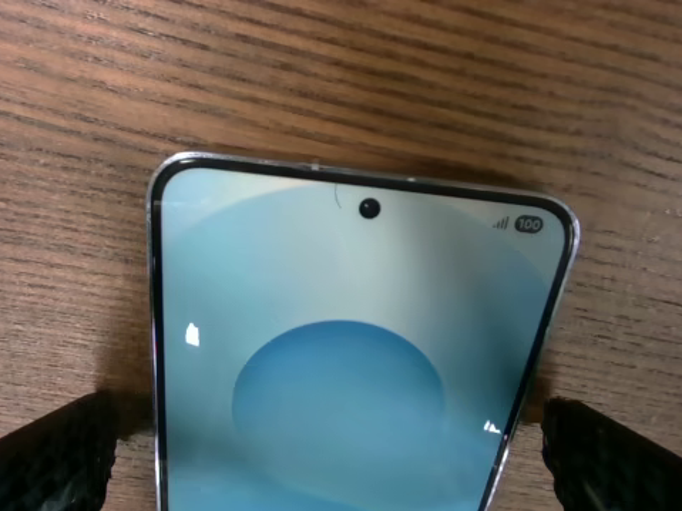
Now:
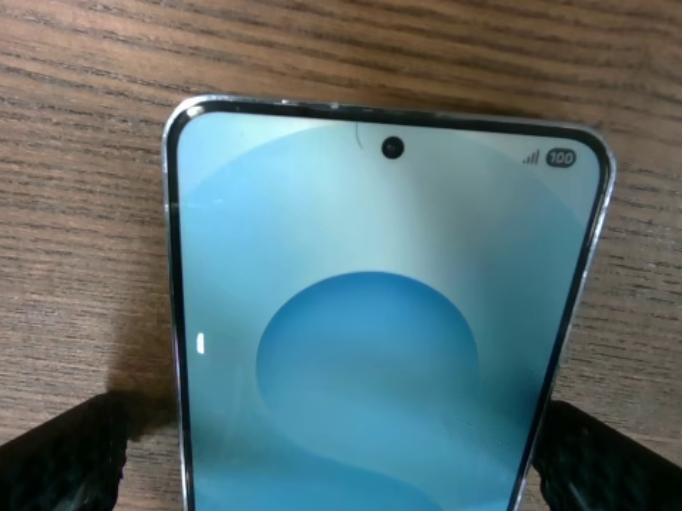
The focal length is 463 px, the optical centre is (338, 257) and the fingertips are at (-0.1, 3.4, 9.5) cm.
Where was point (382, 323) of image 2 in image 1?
[357, 366]
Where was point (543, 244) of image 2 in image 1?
[510, 299]
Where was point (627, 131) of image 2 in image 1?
[594, 195]
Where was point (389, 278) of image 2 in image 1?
[364, 327]
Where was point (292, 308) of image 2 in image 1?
[272, 348]
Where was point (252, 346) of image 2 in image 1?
[230, 384]
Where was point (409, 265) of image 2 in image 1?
[384, 316]
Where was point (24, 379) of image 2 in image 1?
[5, 403]
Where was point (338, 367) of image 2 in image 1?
[311, 404]
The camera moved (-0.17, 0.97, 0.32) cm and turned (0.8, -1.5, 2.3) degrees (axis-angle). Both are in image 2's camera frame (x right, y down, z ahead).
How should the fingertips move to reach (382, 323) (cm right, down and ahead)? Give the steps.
Match in image 1: (357, 366)
Lens distortion: small
With the camera's turn undone = (357, 366) rotated by (-0.8, 1.5, -2.3) degrees = (374, 372)
Parallax in y = 372 − 323 = 49 px
Pixels from centre = 372 − 257 = 115 px
Depth = (focal length × move down − pixels from centre × move ahead) / parallax = (463 × 0.97 − 115 × 0.32) / 49 = (449.11 − 36.8) / 49 = 412.31 / 49 = 8.4 cm
Right of the camera = (x − centre x) × depth / focal length = (382 − 338) × 8.4 / 463 = 0.8 cm
Down from the camera = (y − centre y) × depth / focal length = (323 − 257) × 8.4 / 463 = 1.2 cm
Offset = (right, down, depth) − fingertips = (0.8, 1.2, 8.4) − (-0.1, 3.4, 9.5) = (0.9, -2.2, -1.1) cm
Would the fingertips close on that exact spot? no
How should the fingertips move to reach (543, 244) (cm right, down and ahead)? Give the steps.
Match in image 1: (510, 299)
Lens distortion: small
With the camera's turn undone = (510, 299) rotated by (-0.8, 1.5, -2.3) degrees = (526, 299)
Parallax in y = 299 − 244 = 55 px
Pixels from centre = 299 − 257 = 42 px
Depth = (focal length × move down − pixels from centre × move ahead) / parallax = (463 × 0.97 − 42 × 0.32) / 55 = (449.11 − 13.44) / 55 = 435.67 / 55 = 7.9 cm
Right of the camera = (x − centre x) × depth / focal length = (543 − 338) × 7.9 / 463 = 3.5 cm
Down from the camera = (y − centre y) × depth / focal length = (244 − 257) × 7.9 / 463 = -0.2 cm
Offset = (right, down, depth) − fingertips = (3.5, -0.2, 7.9) − (-0.1, 3.4, 9.5) = (3.6, -3.6, -1.6) cm
Would the fingertips close on that exact spot? no
